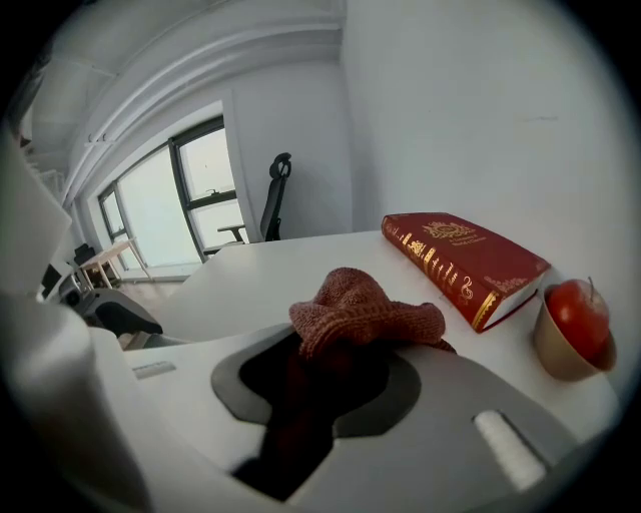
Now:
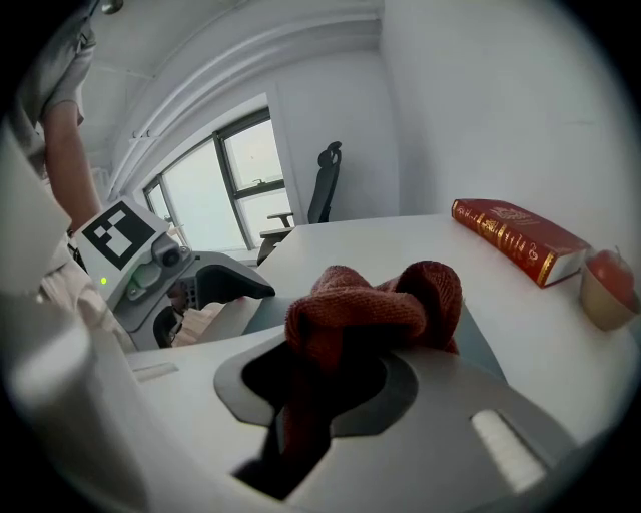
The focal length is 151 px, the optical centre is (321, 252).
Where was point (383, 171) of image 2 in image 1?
[335, 182]
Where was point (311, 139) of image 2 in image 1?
[264, 149]
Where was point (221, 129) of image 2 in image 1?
[177, 136]
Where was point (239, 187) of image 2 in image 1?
[193, 197]
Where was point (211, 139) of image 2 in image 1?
[167, 146]
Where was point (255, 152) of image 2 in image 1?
[209, 161]
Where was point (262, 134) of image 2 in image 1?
[216, 143]
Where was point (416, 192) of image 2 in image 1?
[365, 203]
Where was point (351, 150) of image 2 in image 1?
[302, 161]
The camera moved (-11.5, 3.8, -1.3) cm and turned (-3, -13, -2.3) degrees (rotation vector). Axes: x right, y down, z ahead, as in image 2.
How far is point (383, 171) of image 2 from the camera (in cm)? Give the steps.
Match in image 1: (335, 182)
Lens distortion: too large to triangulate
Depth ≈ 120.2 cm
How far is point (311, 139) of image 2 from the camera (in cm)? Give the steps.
Match in image 1: (264, 149)
Lens distortion: too large to triangulate
Depth ≈ 117.1 cm
